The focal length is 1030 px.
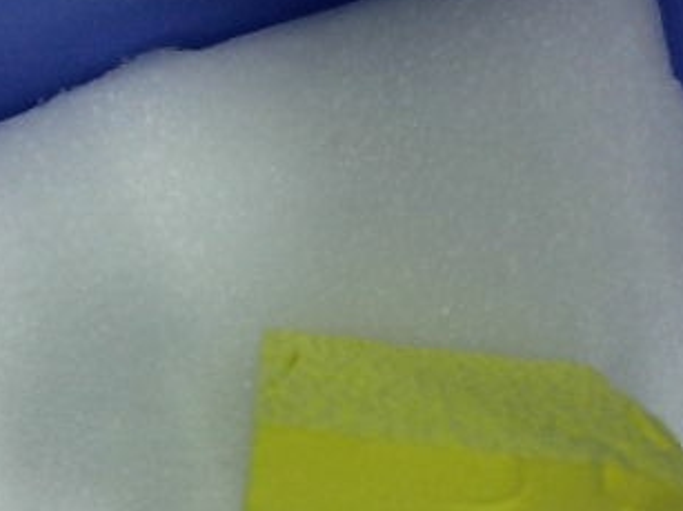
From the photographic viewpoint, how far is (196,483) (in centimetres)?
18.6

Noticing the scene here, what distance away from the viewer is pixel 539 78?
183mm

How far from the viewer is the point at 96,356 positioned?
0.183 m

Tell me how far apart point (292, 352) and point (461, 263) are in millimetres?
37

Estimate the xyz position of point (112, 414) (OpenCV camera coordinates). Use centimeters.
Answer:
(-4.2, 2.9, 18.4)

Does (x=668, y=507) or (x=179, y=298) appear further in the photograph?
(x=179, y=298)

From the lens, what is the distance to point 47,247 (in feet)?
0.593

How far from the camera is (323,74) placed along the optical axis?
181mm

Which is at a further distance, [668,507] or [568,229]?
[568,229]

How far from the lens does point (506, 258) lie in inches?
7.32

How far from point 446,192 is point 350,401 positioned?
0.181ft

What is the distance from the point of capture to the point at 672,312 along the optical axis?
188mm

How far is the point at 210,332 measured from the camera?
184mm

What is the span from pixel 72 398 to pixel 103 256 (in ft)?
0.087

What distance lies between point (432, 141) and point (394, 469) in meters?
0.075

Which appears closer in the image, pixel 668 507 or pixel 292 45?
pixel 668 507

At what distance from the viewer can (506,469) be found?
0.126 metres

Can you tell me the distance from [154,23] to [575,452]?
0.322ft

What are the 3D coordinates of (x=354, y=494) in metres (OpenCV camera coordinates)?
(0.002, 0.030, 0.125)

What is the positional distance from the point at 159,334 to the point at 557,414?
0.238 feet

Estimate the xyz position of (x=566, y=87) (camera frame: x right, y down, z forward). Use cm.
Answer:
(3.9, -2.9, 18.3)
